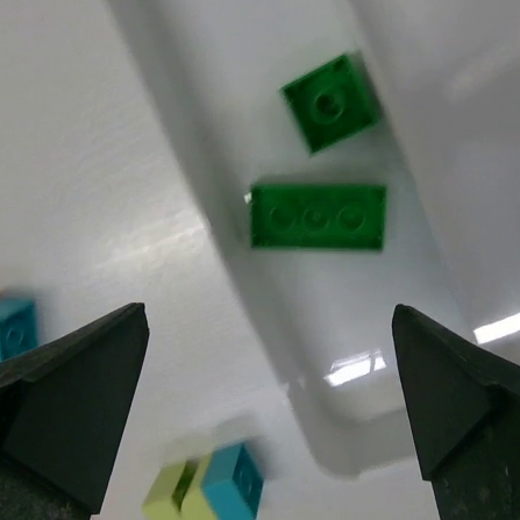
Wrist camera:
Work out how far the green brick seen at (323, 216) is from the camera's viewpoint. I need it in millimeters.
Depth: 218 millimeters.
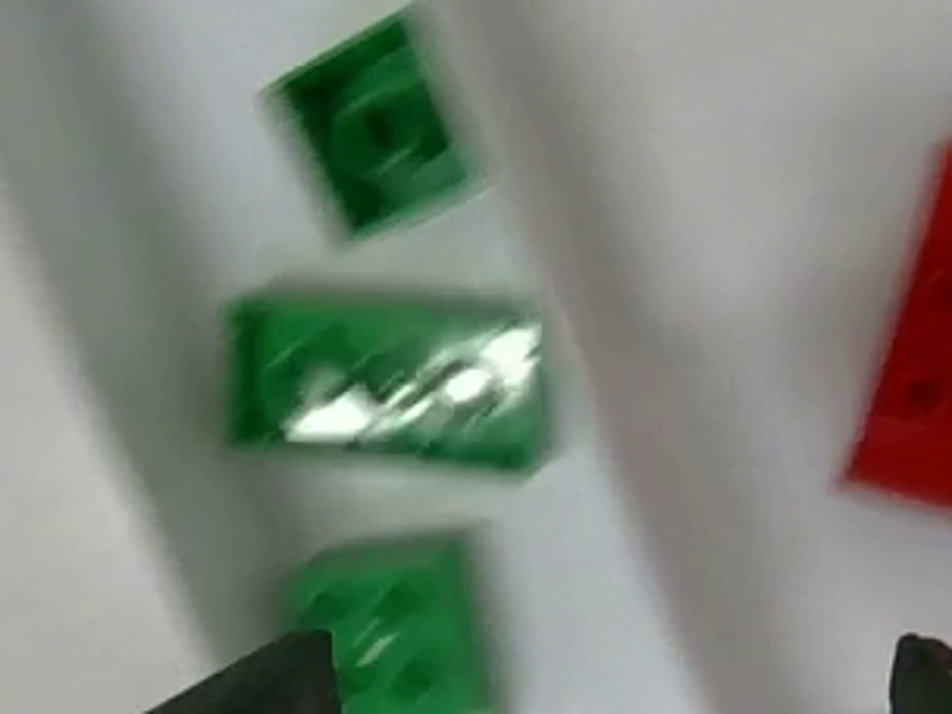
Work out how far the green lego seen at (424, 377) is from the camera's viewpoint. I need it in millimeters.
Depth: 246 millimeters.
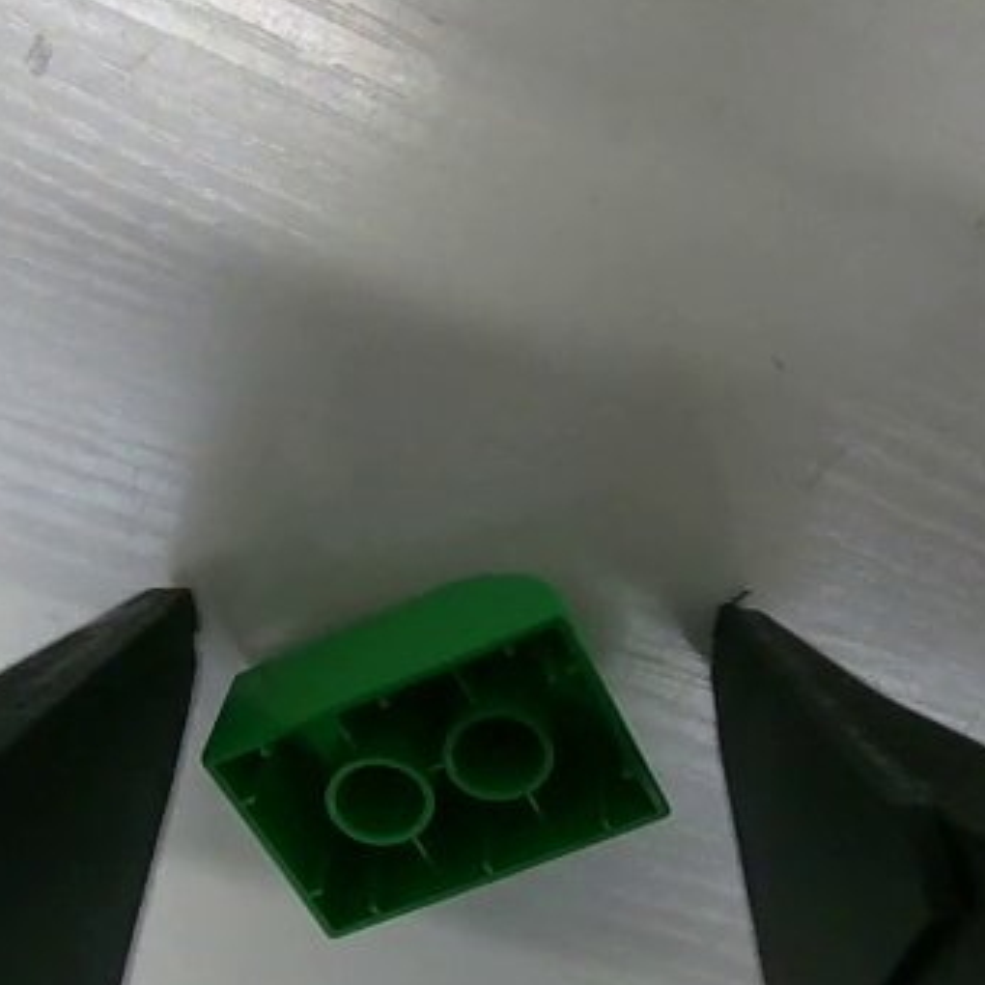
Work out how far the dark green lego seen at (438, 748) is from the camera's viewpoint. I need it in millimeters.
Depth: 139 millimeters.
